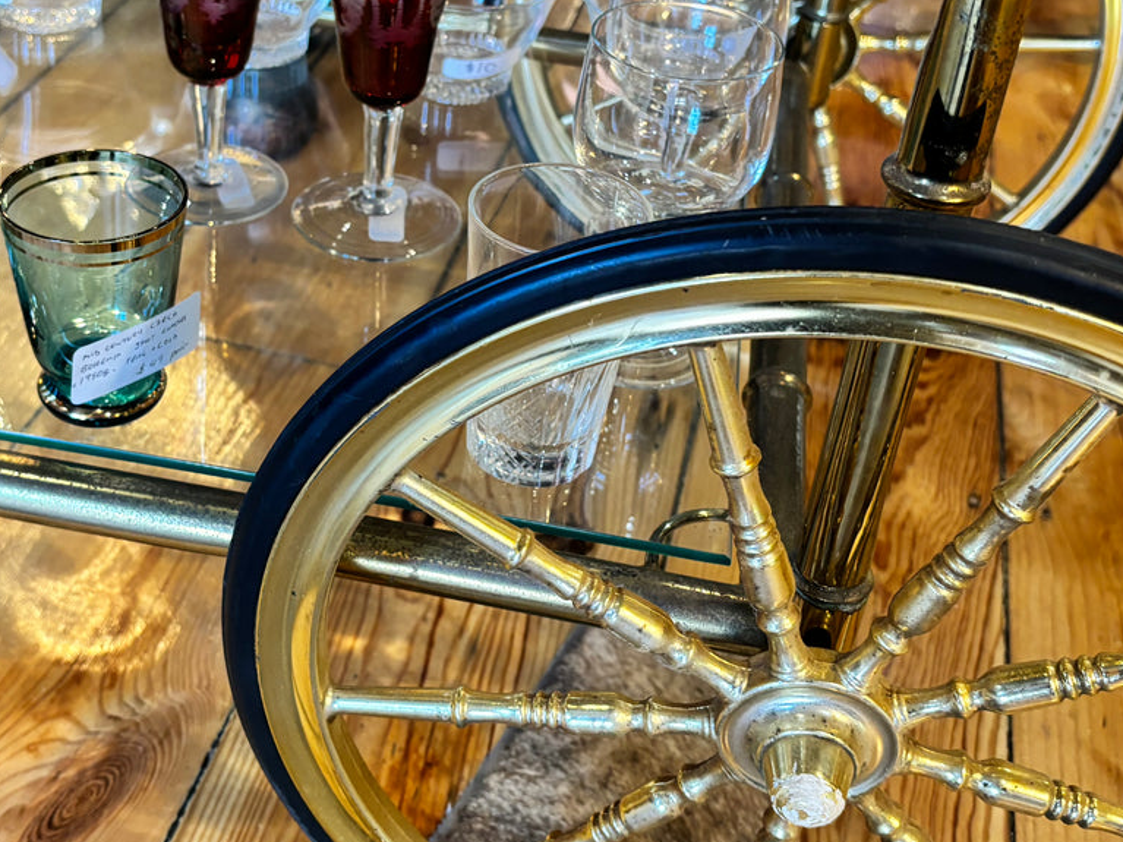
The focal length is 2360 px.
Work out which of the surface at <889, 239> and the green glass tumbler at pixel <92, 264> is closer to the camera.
the surface at <889, 239>
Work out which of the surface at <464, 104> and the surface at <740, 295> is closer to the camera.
the surface at <740, 295>
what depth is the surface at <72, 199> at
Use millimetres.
760 millimeters
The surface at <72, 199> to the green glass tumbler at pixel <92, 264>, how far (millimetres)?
57 millimeters
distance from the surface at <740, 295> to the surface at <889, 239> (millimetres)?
38 millimeters
